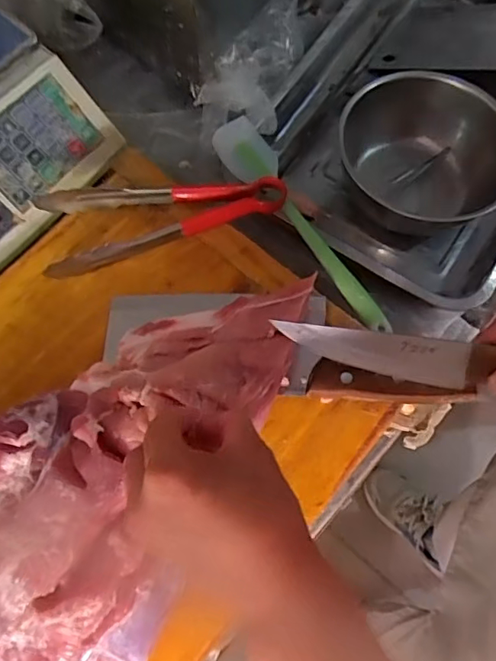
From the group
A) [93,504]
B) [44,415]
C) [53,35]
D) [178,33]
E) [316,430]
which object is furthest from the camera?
[53,35]

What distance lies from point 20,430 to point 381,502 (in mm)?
1016

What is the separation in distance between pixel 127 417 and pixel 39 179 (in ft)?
0.897

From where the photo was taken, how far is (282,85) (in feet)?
1.833

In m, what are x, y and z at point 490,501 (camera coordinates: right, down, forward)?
(0.331, 0.234, 0.715)

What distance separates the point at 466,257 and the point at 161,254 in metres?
0.302

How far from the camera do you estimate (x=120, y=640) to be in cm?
36.1

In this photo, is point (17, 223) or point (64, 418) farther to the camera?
point (17, 223)

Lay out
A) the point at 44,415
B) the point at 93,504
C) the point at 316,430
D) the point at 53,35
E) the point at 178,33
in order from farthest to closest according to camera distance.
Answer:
the point at 53,35, the point at 178,33, the point at 316,430, the point at 44,415, the point at 93,504

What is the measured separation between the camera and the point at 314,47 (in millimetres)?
575

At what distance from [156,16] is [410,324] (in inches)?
14.55

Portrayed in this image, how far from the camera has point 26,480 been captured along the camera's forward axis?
14.94 inches

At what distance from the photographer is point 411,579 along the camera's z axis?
47.27 inches

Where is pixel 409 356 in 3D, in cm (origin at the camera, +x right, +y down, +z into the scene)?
(10.9, 1.7, 35.4)

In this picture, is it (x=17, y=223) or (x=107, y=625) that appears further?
(x=17, y=223)

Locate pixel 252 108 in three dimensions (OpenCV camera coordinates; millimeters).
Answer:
(5, -224, 527)

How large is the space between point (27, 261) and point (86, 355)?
0.107 meters

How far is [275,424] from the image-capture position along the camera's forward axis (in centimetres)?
43.2

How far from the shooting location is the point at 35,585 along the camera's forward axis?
0.353m

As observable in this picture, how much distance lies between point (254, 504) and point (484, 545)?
1.794 feet

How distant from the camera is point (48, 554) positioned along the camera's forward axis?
349mm

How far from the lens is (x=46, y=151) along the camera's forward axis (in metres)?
0.510

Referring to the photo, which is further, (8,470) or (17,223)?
(17,223)
